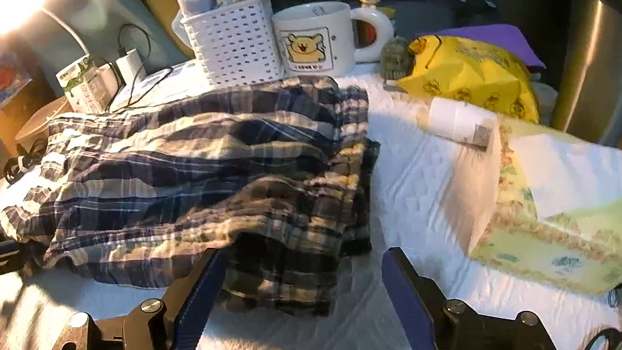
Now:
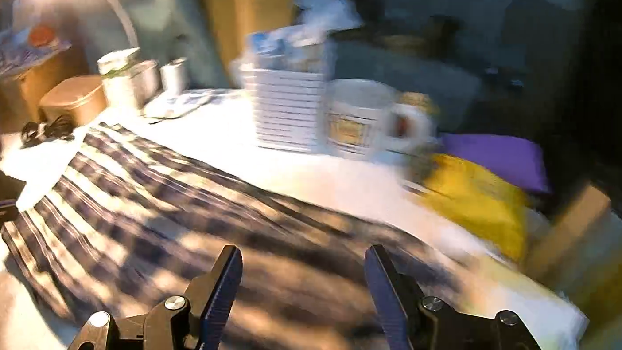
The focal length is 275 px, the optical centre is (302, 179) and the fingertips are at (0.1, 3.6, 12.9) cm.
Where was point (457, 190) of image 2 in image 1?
[444, 62]
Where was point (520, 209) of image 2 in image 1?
[523, 73]
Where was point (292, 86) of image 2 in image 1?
[231, 20]
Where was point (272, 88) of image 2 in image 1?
[212, 29]
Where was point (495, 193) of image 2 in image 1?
[490, 57]
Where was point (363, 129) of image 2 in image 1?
[320, 41]
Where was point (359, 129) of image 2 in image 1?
[316, 43]
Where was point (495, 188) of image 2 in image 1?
[488, 52]
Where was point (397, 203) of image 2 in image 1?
[378, 105]
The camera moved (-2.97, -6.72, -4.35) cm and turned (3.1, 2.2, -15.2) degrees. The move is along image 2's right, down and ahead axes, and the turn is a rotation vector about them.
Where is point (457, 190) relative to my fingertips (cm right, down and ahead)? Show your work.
In image 1: (444, 62)
Lens distortion: too large to triangulate
Estimated depth ≈ 24.8 cm
Right of the camera ≈ 15.9 cm
Down from the camera ≈ 1.1 cm
Offset = (right, down, depth) − fingertips = (15.9, 1.1, 24.8) − (0.1, 3.6, 12.9) = (15.8, -2.5, 11.9) cm
Is that point where the fingertips would close? no
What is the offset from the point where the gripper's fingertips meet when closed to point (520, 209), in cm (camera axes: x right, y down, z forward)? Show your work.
In image 1: (523, 73)
Lens distortion: too large to triangulate
Estimated depth ≈ 23.4 cm
Right of the camera ≈ 24.4 cm
Down from the camera ≈ 3.3 cm
Offset = (right, down, depth) − fingertips = (24.4, 3.3, 23.4) − (0.1, 3.6, 12.9) = (24.3, -0.3, 10.5) cm
Is that point where the fingertips would close? no
